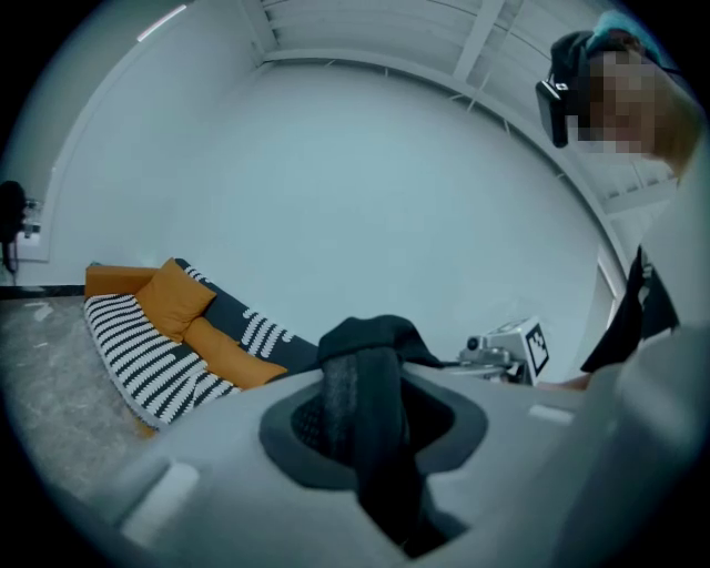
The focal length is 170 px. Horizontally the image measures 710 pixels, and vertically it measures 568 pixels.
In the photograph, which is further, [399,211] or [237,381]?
[399,211]

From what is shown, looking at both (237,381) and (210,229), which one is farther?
(210,229)

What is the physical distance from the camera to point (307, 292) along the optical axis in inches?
34.75

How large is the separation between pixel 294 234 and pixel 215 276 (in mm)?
599

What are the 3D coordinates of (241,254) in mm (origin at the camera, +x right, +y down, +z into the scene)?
(-730, -170, 881)

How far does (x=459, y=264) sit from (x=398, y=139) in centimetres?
91.9

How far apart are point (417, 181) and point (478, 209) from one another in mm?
437

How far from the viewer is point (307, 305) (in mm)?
880

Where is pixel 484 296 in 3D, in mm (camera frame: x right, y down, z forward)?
(751, 87, 895)

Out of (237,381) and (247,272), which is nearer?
(237,381)

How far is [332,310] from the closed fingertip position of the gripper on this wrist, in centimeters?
79.4

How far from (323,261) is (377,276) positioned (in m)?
0.30

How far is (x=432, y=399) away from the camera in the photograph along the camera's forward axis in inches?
2.73

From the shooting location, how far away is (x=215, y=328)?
2.423 ft

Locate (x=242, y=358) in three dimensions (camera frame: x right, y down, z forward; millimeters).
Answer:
(-582, 373, 674)

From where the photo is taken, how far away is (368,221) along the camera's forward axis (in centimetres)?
89.5

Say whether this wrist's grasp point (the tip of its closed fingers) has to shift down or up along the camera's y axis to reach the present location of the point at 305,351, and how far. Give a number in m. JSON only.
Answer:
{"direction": "down", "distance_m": 0.310}

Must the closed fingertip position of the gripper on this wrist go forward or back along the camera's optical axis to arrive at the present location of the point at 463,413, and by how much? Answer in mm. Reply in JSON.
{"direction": "back", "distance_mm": 56}

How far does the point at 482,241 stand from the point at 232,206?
1.61 metres

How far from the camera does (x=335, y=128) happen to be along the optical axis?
2.976ft

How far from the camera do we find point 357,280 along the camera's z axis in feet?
2.91

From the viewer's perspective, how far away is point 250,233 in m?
0.89

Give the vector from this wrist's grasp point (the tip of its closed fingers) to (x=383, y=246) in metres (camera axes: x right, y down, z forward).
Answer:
(0.109, -0.248, 0.782)

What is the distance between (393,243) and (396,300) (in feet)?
1.01

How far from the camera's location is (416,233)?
89.5 centimetres
